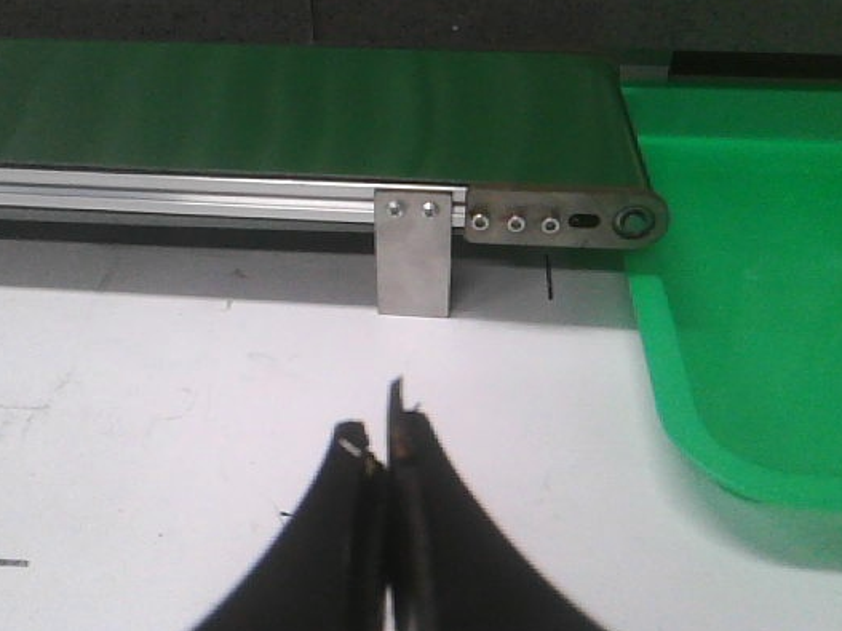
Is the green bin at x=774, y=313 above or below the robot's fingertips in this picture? Above
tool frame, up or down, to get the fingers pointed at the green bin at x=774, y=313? Down
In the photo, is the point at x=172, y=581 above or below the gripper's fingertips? Below
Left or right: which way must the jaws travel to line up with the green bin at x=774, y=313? Right
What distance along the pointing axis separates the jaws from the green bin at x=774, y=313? ~9.3 inches
